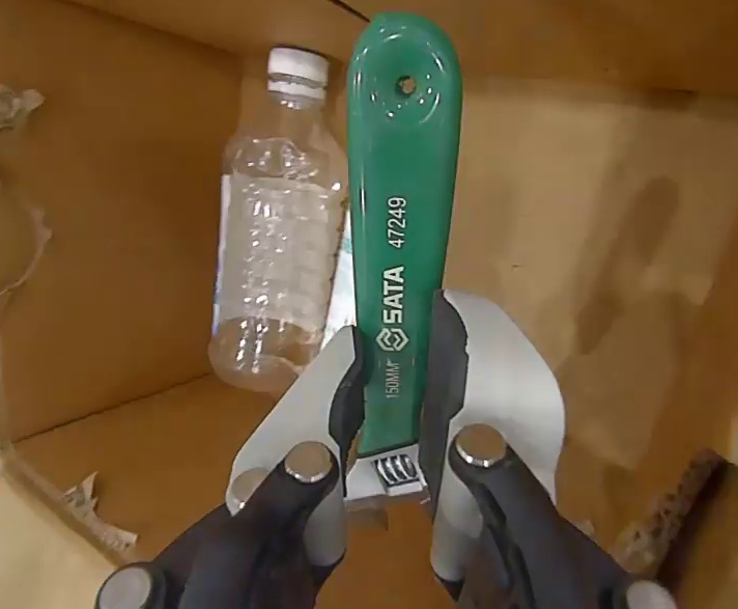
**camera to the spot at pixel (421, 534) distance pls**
25.1 centimeters

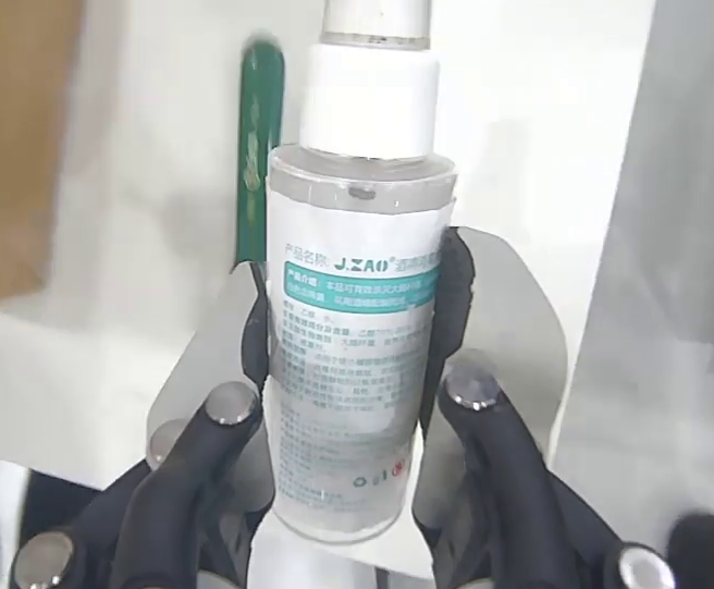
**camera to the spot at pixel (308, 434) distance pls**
12.1 centimeters

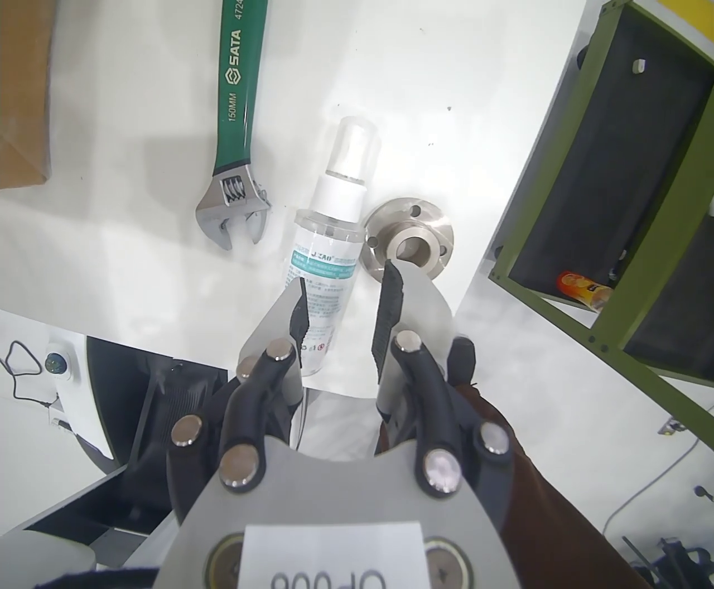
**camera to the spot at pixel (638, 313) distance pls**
35.0 centimeters

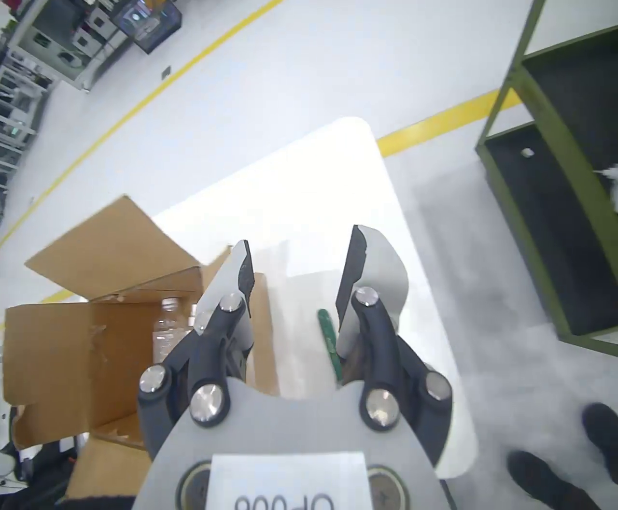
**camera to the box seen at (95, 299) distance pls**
41.8 centimeters

